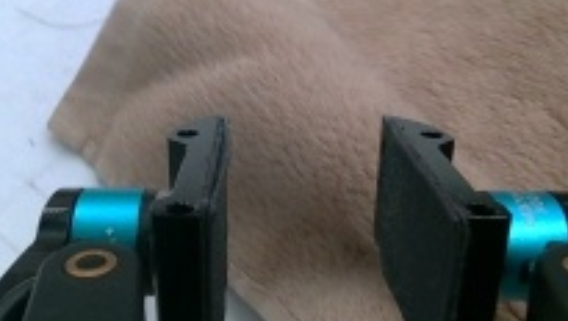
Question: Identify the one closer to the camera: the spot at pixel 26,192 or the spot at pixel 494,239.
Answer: The spot at pixel 494,239

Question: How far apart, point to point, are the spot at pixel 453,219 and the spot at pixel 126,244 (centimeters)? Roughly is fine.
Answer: 4 centimetres

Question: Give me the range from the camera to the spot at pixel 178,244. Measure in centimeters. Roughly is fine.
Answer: 8 centimetres

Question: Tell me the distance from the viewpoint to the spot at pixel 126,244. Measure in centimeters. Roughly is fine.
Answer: 7 centimetres

